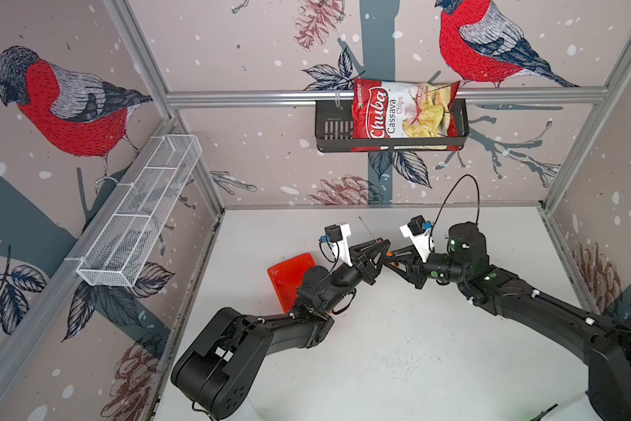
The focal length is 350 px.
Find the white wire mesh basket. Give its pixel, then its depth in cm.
(147, 202), 81.5 cm
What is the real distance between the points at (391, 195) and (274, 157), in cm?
42.1
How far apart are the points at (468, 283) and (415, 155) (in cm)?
59.7
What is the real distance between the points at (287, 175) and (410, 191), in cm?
43.0
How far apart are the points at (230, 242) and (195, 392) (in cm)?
74.1
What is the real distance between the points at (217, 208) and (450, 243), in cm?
90.7
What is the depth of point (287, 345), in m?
0.606
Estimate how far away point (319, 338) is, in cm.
69.3
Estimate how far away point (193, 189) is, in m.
1.146
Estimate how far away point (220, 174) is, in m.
1.171
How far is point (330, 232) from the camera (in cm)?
71.7
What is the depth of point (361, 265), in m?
0.722
